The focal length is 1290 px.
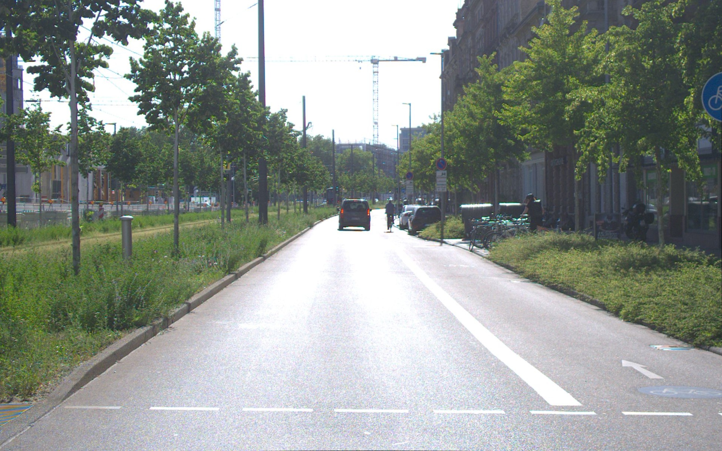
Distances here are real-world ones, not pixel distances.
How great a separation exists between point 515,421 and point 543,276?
18765 millimetres

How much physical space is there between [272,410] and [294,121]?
47.5m

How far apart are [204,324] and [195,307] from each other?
49.2 inches

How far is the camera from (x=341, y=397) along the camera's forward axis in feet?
33.7

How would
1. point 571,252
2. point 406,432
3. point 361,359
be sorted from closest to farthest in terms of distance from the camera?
point 406,432, point 361,359, point 571,252

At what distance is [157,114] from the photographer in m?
26.6

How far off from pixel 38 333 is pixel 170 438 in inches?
168

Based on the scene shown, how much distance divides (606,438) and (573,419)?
79 cm

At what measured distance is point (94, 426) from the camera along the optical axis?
28.8 feet

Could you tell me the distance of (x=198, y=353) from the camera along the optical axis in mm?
13138

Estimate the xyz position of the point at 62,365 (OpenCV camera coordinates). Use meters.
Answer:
(-2.59, 1.25, 11.28)

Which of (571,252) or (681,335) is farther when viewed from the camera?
(571,252)

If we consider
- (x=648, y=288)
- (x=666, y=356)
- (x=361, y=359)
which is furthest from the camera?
(x=648, y=288)

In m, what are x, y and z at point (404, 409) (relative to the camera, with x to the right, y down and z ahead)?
(0.35, 1.43, 9.81)

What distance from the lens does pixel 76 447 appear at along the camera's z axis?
7.99 metres

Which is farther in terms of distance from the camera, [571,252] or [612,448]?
[571,252]

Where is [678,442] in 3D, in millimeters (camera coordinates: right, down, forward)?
(2121, 1459, 8546)

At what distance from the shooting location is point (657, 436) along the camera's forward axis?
8838mm

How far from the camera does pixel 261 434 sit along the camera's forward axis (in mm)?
8620

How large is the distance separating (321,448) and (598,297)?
14100 millimetres

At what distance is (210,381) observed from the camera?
436 inches

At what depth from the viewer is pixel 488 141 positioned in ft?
186

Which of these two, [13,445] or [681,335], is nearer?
[13,445]
